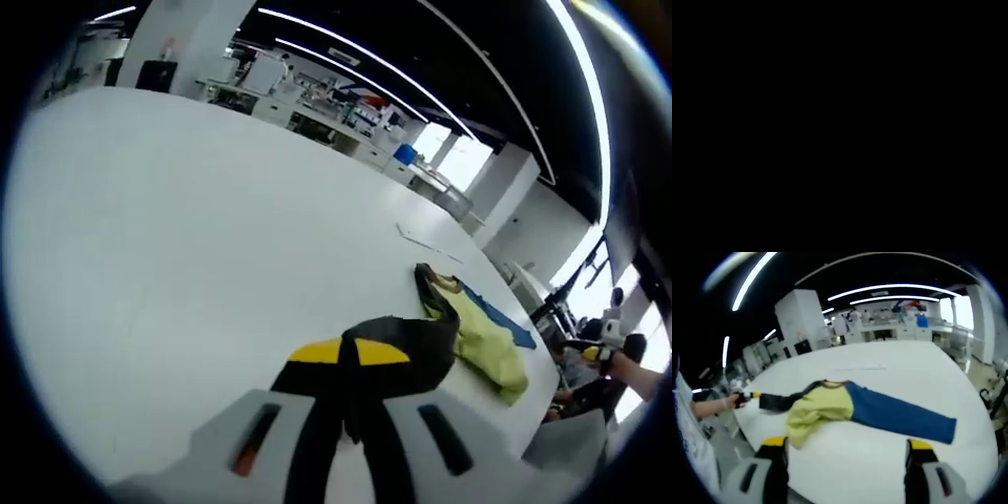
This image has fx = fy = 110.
Prompt: Measured from the camera, is the surface at <775, 358> farther than the white table at <892, 367>?
Response: Yes

Prompt: Which is closer to the camera if you compare the surface at <807, 449> and the surface at <790, 307>?
Response: The surface at <807, 449>

Prompt: What distance separates the surface at <862, 305> from the white table at <892, 367>?
Response: Roughly 6.90 metres

